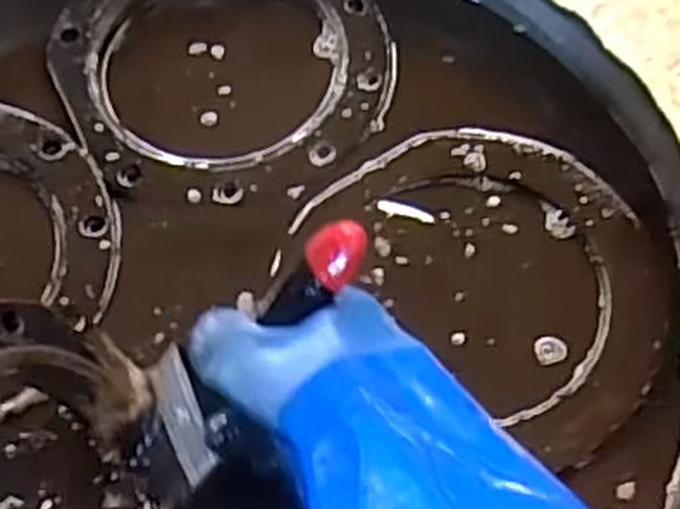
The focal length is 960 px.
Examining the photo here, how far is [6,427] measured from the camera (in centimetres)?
52.4

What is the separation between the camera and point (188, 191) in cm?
59.4

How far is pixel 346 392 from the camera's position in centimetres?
36.4

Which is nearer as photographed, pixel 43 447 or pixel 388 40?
pixel 43 447

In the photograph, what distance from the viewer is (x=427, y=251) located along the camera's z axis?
56.7 cm

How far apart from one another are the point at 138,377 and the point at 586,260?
0.861 ft

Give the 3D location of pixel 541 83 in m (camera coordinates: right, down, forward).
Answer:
(0.145, -0.123, 0.686)

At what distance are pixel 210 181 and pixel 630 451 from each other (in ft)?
0.960

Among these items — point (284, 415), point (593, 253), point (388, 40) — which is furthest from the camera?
point (388, 40)

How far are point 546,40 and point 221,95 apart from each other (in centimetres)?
21.8

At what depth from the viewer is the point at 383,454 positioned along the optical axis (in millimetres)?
330

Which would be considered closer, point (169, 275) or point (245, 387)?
point (245, 387)

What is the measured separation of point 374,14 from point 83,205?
23.3cm

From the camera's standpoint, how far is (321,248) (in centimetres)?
41.7

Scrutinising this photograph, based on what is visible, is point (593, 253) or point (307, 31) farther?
point (307, 31)

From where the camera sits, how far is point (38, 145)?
0.604 meters

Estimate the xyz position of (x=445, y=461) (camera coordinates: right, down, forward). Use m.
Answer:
(0.036, 0.072, 0.334)

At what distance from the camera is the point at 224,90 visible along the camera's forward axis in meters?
0.634

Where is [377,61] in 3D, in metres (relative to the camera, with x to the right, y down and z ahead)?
(0.025, -0.130, 0.640)

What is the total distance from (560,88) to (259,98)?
0.720 feet

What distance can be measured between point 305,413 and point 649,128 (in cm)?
30.9

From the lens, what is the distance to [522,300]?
551 mm

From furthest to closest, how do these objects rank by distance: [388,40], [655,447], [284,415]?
[388,40] > [655,447] > [284,415]
